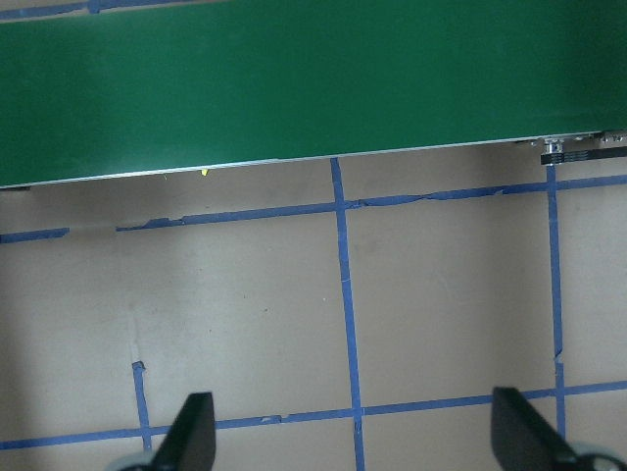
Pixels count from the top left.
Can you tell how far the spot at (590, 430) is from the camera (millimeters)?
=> About 538 millimeters from the camera.
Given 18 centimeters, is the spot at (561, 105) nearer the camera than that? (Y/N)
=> N
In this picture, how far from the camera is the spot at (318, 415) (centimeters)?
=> The camera is 53.1 centimeters from the spot at (318, 415).
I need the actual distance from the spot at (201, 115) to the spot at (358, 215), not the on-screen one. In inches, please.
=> Just about 7.8 inches.
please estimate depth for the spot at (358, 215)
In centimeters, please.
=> Looks like 50.8 centimeters.
